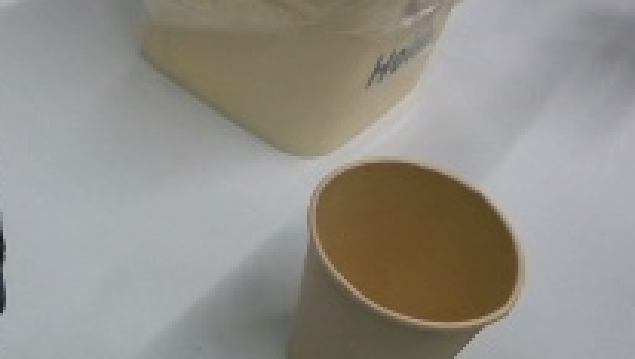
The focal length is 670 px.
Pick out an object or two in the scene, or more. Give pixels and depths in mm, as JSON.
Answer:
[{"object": "paper cup", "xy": [403, 286], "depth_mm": 279}]

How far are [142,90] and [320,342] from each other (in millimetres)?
203

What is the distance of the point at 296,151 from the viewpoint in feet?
1.177

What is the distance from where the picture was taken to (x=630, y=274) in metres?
0.355

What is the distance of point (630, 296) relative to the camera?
0.343 metres

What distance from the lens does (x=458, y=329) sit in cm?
19.8

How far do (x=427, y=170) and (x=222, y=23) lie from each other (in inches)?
5.48

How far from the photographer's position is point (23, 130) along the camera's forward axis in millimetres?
325

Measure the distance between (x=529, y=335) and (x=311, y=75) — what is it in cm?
15.6

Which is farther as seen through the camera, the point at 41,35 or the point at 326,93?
the point at 41,35

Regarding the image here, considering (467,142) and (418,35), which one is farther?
(467,142)

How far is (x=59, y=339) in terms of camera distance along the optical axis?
9.80 inches

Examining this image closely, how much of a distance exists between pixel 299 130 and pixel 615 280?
0.579 feet

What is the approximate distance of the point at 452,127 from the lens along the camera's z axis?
1.357 feet

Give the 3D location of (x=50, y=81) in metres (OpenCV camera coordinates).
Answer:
(-0.149, -0.055, 0.357)

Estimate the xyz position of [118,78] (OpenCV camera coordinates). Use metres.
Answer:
(-0.115, -0.059, 0.374)

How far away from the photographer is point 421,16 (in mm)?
333

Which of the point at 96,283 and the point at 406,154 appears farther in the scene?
the point at 406,154
